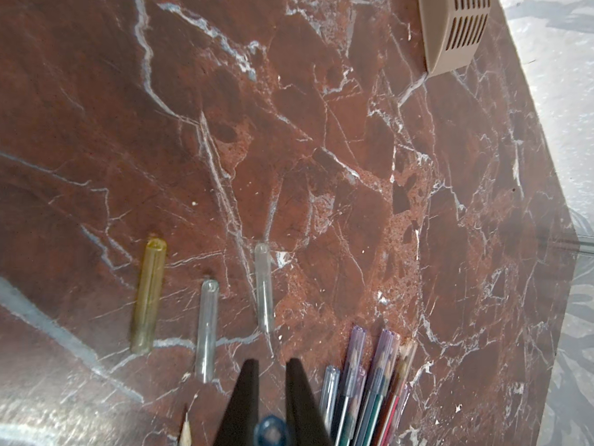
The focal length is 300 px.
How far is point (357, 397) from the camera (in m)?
0.227
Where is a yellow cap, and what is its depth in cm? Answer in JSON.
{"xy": [149, 295], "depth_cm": 13.4}
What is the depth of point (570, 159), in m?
0.527
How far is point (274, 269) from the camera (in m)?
0.182
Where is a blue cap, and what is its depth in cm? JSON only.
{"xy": [271, 440], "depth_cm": 7.2}
